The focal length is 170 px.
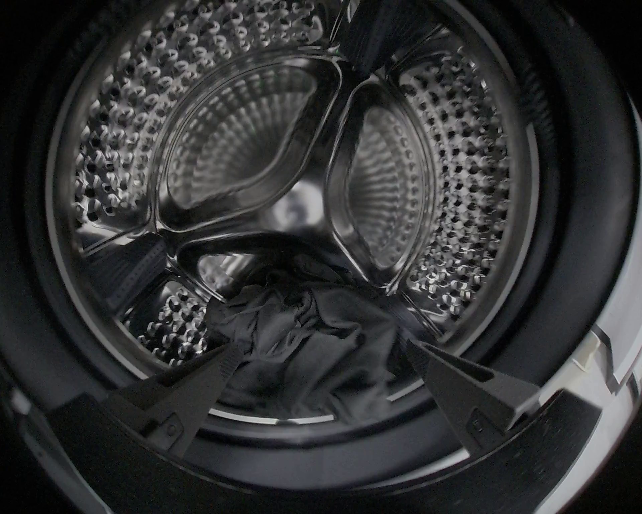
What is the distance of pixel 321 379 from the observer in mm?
115

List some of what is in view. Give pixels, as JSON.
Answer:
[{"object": "crumpled dark grey clothes", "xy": [301, 342]}]

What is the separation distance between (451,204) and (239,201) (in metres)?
0.321

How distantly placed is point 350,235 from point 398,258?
143 mm

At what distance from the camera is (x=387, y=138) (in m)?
0.260

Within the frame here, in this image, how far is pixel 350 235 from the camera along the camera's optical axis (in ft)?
0.837

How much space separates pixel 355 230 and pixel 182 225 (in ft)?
0.885

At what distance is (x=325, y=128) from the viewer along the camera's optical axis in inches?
7.58

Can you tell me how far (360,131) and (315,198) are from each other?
121 millimetres

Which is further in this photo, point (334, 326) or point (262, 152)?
point (262, 152)

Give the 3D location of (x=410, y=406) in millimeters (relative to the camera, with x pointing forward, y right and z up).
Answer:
(109, 77, -129)

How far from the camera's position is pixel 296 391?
115 mm

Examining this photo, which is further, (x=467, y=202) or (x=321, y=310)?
(x=467, y=202)

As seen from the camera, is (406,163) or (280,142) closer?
(280,142)

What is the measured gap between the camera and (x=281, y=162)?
0.206m

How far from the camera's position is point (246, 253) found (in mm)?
255

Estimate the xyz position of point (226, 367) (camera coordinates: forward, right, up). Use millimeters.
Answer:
(78, -51, -61)

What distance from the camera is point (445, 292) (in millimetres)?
230
